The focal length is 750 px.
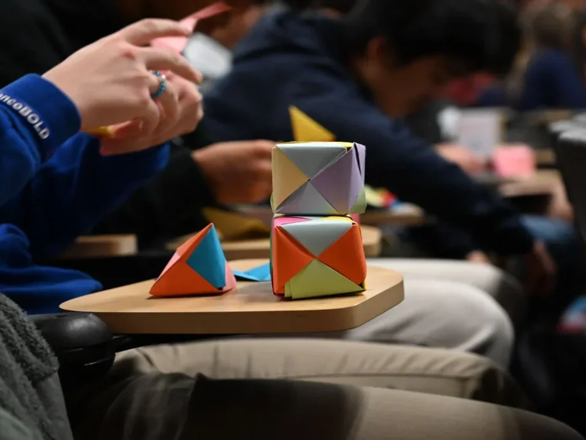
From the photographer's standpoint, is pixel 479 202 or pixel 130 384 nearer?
pixel 130 384

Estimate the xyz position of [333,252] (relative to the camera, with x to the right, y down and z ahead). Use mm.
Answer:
(38, 30, 693)

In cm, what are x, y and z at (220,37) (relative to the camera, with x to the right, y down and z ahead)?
(-27, -66, 273)

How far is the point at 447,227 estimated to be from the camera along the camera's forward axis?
219cm

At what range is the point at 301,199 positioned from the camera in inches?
28.7

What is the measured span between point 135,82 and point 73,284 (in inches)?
9.8

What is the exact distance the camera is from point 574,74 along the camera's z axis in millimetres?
4317

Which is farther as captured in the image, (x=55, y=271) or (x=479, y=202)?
(x=479, y=202)

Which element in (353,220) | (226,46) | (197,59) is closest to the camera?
(353,220)

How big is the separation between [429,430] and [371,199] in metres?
1.18

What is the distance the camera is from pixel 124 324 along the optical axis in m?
0.64

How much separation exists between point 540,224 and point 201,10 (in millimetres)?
1653

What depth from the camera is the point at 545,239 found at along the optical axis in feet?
8.00

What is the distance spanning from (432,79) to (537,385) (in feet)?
2.65

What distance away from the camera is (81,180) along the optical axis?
0.98m

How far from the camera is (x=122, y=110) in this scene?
0.74 m

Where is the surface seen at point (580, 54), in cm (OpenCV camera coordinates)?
(171, -99, 447)

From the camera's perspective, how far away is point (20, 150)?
2.19 feet

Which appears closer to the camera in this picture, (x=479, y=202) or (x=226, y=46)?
(x=479, y=202)

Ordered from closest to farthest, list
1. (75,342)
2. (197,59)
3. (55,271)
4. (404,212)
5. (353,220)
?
(75,342) < (353,220) < (55,271) < (404,212) < (197,59)

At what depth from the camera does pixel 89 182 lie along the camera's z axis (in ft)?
3.23

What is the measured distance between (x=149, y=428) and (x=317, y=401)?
0.56 ft

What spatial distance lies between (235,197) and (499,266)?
1377mm
